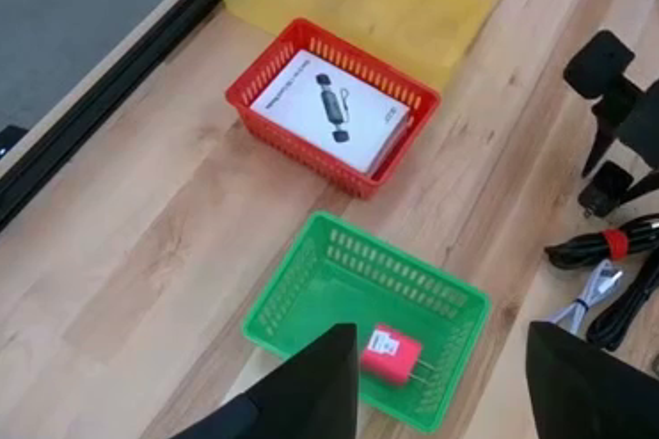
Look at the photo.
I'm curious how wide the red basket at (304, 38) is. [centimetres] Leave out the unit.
15.0
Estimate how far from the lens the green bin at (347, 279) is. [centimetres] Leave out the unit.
48.3
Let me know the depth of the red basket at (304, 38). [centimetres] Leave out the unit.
52.5
